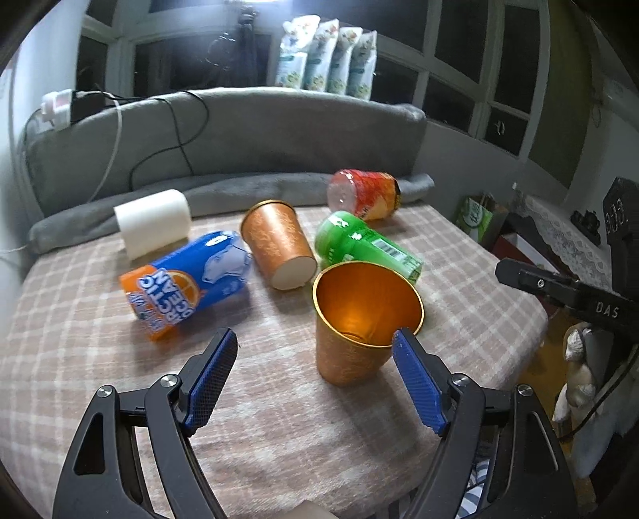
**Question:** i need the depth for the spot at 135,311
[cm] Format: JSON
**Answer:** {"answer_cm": 15.3}

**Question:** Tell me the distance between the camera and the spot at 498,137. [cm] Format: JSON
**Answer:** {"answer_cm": 140.2}

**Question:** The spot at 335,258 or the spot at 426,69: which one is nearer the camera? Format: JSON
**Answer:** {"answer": "spot at 335,258"}

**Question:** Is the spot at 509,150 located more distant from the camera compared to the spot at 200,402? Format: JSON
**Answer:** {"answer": true}

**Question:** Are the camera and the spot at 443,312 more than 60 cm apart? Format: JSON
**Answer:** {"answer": false}

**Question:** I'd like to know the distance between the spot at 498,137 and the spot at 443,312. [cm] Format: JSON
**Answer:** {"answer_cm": 210.0}

